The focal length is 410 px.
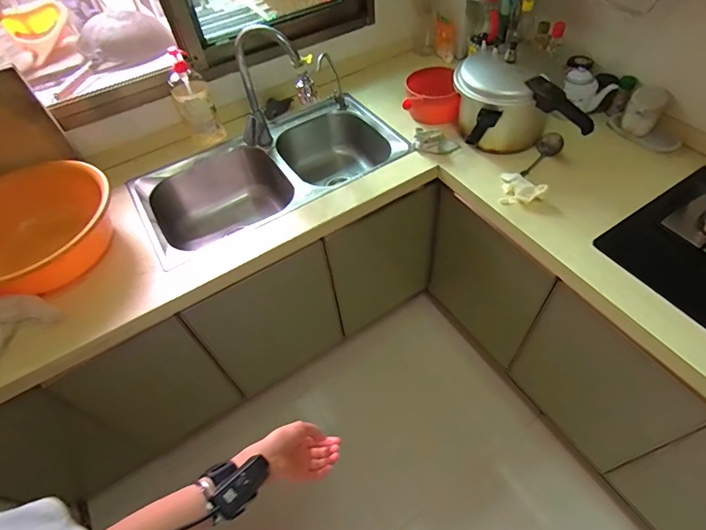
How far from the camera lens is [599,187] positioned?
101.5 centimetres

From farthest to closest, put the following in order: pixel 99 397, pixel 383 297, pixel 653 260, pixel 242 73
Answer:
pixel 383 297 > pixel 99 397 > pixel 242 73 > pixel 653 260

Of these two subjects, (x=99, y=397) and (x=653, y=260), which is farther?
(x=99, y=397)

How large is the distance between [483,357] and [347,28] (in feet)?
4.523

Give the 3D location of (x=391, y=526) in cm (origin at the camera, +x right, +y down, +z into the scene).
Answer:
(16.2, 107.6, 167.2)

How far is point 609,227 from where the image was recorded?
93.8cm

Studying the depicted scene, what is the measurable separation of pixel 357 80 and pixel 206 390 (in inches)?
47.40

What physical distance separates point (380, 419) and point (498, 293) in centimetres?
78.7

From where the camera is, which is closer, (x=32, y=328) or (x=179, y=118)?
(x=32, y=328)

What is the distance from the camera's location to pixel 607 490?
4.561 feet

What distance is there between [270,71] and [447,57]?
2.063ft

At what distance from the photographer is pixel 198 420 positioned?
1465 mm

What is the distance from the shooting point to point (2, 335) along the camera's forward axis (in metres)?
0.854

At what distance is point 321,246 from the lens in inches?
45.06

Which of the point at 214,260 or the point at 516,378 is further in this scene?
the point at 516,378

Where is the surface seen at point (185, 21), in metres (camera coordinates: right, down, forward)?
(-0.426, -0.622, 1.056)

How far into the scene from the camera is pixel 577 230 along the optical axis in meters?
0.949

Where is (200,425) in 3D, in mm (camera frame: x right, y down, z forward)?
(-543, 574, 1473)

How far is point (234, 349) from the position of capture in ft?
4.622

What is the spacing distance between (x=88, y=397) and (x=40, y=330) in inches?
20.13

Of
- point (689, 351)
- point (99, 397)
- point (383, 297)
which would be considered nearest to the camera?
point (689, 351)

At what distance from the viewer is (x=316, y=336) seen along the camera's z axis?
1443mm

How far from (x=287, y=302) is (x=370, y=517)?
1.054m
